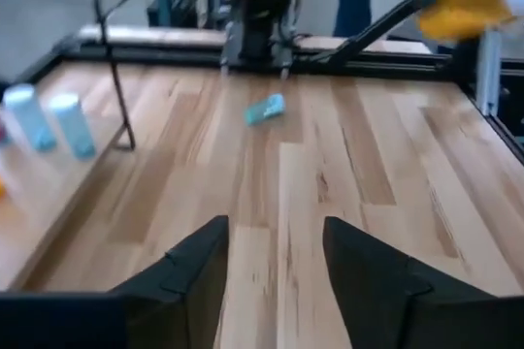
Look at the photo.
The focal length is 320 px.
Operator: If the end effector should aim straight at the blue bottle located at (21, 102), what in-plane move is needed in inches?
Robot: left: 9.1 in, then up: 0.8 in
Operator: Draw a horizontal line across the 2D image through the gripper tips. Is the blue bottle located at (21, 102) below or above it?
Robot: above
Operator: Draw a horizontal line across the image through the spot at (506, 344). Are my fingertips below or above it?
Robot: above
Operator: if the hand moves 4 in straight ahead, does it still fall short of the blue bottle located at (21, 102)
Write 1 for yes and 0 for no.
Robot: 1
